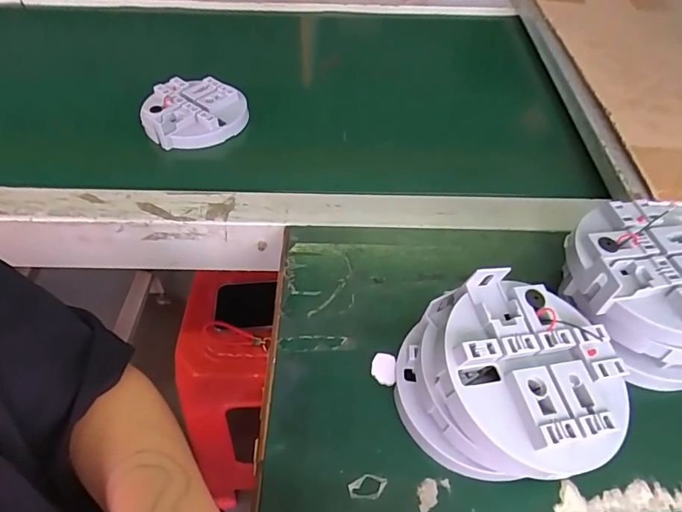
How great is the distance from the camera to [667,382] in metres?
0.288

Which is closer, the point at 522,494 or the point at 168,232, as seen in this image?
the point at 522,494

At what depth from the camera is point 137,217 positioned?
0.369m

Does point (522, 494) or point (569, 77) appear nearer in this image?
point (522, 494)

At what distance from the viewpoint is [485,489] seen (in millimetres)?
250

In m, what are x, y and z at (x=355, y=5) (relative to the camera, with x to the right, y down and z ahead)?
(0.022, -0.372, 0.682)

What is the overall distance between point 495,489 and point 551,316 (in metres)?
0.099

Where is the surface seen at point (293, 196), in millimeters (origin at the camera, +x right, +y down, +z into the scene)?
(-40, -50, 389)

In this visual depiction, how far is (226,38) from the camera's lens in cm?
71.0

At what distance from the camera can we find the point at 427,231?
37.5cm

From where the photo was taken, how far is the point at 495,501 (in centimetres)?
24.6

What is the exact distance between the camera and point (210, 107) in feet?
1.513

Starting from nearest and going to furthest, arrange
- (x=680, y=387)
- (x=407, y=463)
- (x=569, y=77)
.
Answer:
(x=407, y=463)
(x=680, y=387)
(x=569, y=77)

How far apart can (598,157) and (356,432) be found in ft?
1.162

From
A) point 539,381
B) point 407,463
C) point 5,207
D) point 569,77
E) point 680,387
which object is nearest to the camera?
point 539,381

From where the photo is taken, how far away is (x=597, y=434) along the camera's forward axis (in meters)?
0.220

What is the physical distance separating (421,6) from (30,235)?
1.934 ft

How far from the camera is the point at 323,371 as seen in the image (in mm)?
292

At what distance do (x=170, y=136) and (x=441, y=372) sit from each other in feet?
1.116

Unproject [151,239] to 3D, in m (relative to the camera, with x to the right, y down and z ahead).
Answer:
(-0.159, -0.013, 0.384)

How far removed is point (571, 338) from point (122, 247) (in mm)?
344

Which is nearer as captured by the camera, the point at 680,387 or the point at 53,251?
the point at 680,387

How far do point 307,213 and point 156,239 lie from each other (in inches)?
5.08
